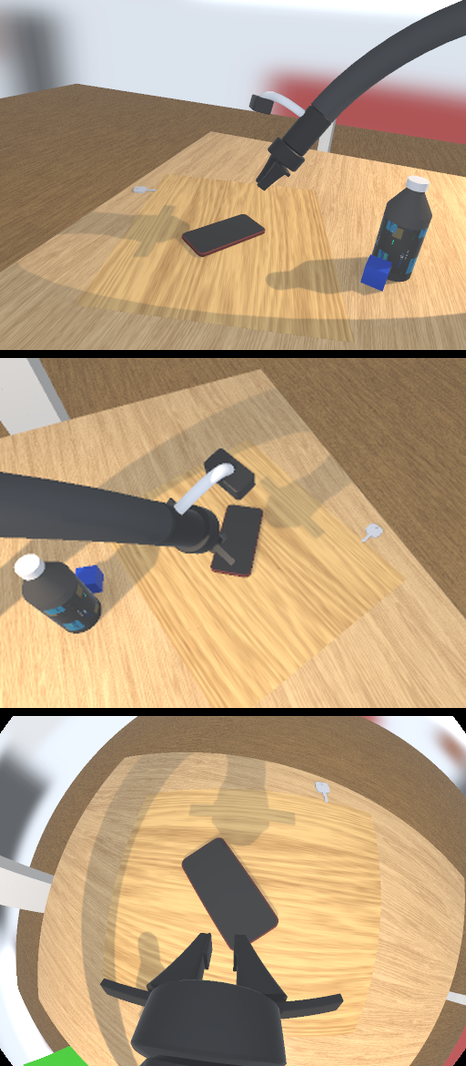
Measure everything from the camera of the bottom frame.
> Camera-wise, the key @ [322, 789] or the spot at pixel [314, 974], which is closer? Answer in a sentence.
The spot at pixel [314, 974] sits closer.
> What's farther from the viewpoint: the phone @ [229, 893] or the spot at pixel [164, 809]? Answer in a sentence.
I'd go with the spot at pixel [164, 809].
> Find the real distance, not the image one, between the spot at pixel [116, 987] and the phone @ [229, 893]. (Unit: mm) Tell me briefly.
Close to 171 mm.
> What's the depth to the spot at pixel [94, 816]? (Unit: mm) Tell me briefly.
About 317 mm from the camera.
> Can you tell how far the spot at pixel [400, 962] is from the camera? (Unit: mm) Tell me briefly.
172 mm.
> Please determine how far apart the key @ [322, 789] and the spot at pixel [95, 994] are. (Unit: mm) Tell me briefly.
Estimated: 575 mm.
